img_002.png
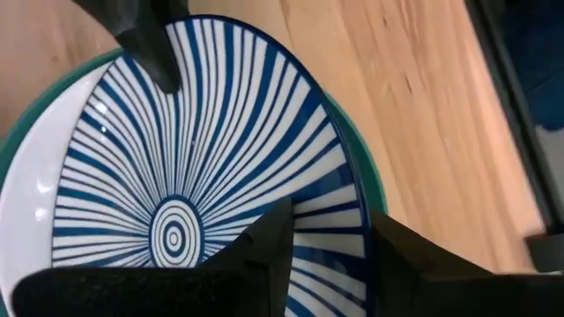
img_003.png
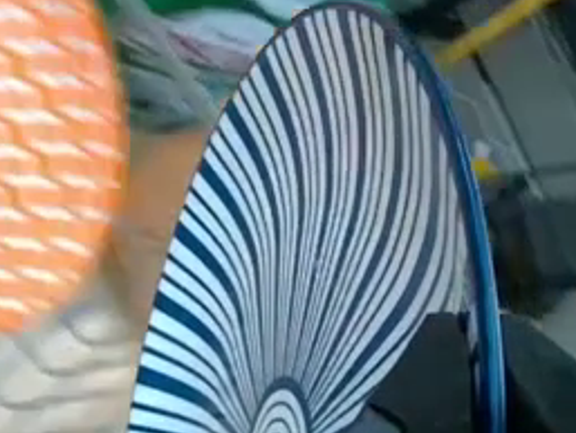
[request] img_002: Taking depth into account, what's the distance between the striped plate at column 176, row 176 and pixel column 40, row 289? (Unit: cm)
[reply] 11.0cm
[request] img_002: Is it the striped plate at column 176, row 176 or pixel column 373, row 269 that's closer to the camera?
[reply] pixel column 373, row 269
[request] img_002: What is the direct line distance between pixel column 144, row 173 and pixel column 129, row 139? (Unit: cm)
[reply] 1.9cm
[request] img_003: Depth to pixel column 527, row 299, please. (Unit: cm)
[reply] 53.7cm
